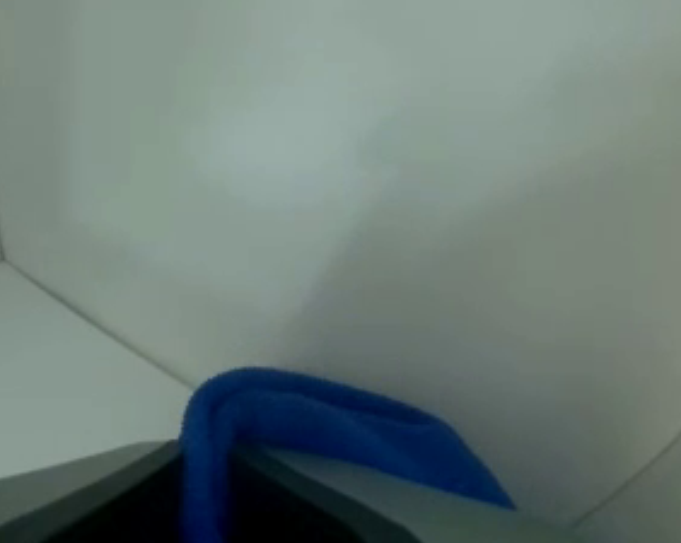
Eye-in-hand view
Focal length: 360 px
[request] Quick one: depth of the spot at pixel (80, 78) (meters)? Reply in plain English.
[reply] The depth of the spot at pixel (80, 78) is 0.10 meters.
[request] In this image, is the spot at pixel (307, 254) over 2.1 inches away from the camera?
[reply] yes
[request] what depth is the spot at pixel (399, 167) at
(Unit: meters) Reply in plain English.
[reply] In this image, the depth of the spot at pixel (399, 167) is roughly 0.09 meters.
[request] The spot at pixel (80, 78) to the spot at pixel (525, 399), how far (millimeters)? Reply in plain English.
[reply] The distance from the spot at pixel (80, 78) to the spot at pixel (525, 399) is 183 millimeters.
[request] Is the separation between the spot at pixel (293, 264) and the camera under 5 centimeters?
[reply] no
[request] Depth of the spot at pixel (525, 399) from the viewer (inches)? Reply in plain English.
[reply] The spot at pixel (525, 399) appears at a camera distance of 4 inches.
